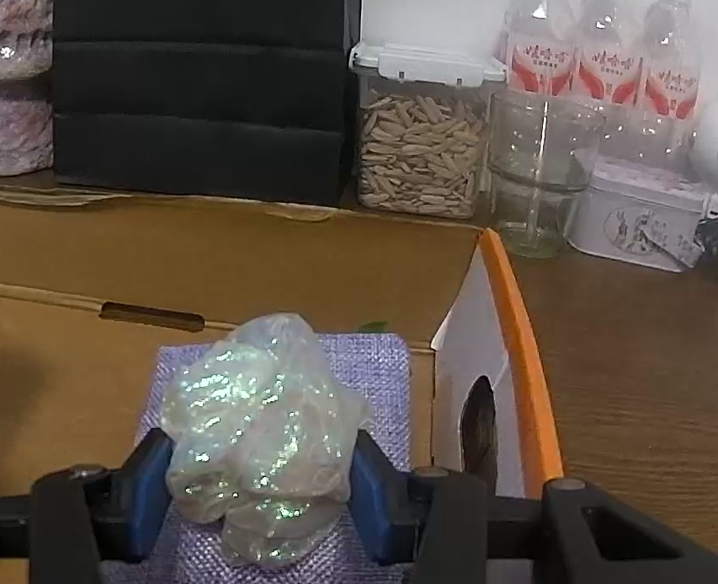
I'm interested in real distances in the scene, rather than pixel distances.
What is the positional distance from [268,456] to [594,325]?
29.3 centimetres

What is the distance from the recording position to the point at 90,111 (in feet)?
1.571

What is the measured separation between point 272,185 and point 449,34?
0.218m

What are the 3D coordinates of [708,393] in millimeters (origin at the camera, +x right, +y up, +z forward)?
(198, -55, 308)

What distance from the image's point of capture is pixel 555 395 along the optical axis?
298 mm

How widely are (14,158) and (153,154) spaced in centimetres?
15.5

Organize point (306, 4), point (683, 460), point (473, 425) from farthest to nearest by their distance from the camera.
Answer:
point (306, 4)
point (683, 460)
point (473, 425)

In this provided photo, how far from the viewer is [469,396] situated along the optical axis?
230 mm

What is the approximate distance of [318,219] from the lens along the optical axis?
286 mm

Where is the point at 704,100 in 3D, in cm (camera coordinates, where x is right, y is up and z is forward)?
(33.6, 17.7, 51.1)

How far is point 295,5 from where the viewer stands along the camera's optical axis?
428 mm

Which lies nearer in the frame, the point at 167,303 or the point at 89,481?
the point at 89,481

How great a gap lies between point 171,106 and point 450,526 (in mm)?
460

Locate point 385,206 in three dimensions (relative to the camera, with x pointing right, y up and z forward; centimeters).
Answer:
(2.2, 6.8, 50.1)

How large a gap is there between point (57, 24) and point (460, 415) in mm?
452

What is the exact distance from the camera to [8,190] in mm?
295

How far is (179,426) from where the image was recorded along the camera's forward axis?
4.93 inches

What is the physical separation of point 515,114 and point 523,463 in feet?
1.189

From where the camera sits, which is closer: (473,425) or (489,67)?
(473,425)

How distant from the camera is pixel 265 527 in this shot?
0.122 meters

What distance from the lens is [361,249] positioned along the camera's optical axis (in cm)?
29.1

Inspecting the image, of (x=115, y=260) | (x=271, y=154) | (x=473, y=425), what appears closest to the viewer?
(x=473, y=425)

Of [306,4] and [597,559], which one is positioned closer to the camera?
[597,559]
